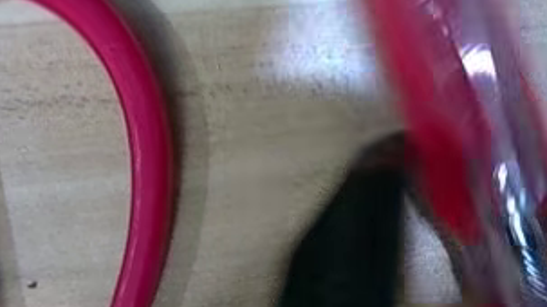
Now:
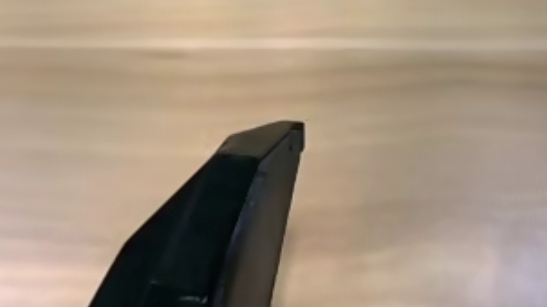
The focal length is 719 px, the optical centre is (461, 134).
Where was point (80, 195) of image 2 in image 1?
out of view
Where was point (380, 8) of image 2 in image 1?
out of view
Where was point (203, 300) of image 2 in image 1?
on the gripper
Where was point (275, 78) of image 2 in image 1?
out of view
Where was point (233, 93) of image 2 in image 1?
out of view
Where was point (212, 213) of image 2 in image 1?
on the gripper
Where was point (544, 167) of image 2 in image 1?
out of view
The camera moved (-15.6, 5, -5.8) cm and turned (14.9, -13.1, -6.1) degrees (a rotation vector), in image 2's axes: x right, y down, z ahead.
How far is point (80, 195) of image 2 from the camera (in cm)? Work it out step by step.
Same point in image 1: out of view, so can't triangulate
Depth by eye ≈ 18.2 cm
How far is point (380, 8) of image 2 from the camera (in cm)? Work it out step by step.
Same point in image 1: out of view, so can't triangulate
Depth by eye ≈ 19.6 cm
